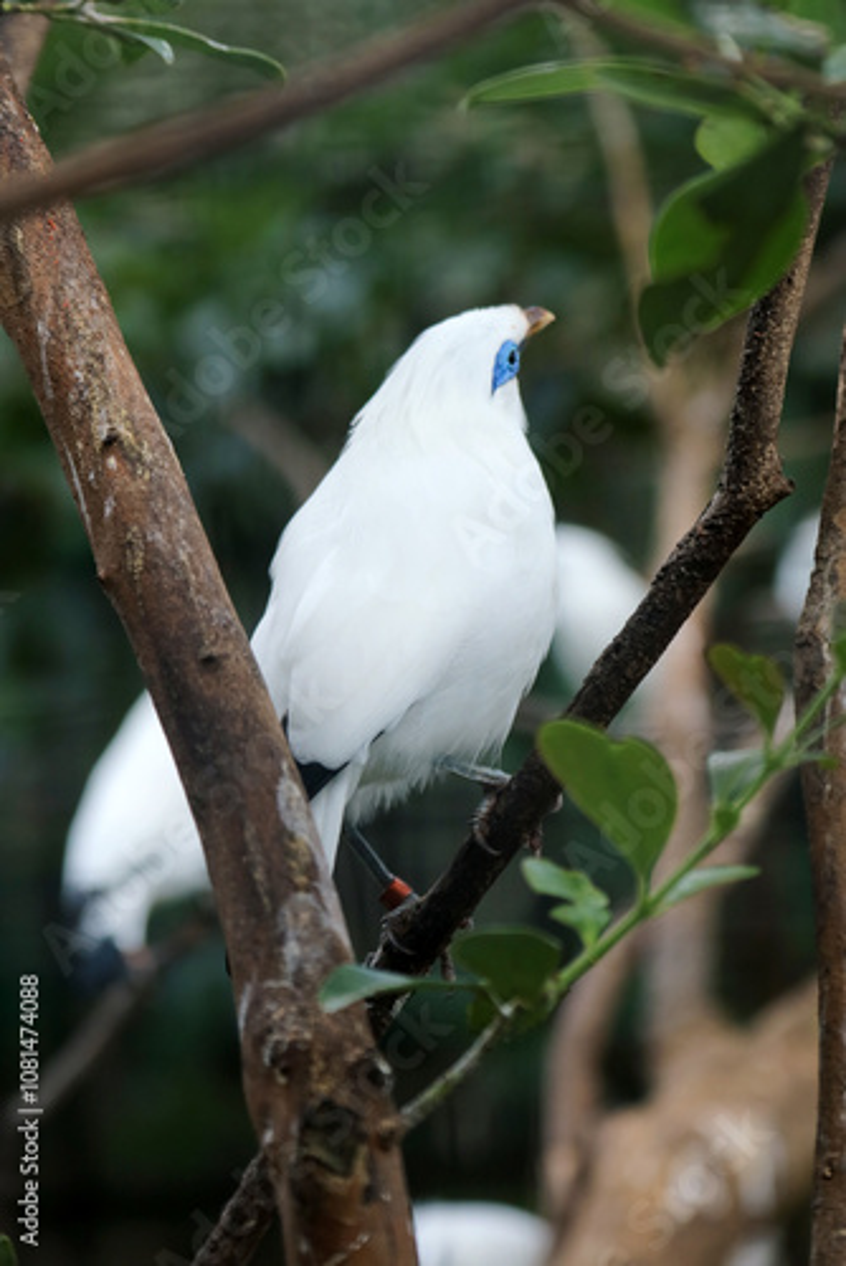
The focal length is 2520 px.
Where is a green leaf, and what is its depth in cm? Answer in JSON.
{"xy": [619, 82], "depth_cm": 71.2}
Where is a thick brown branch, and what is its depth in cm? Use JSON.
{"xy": [649, 616], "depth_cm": 87.4}
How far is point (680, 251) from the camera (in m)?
0.714
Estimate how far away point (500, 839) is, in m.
0.906
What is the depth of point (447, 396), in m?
1.301
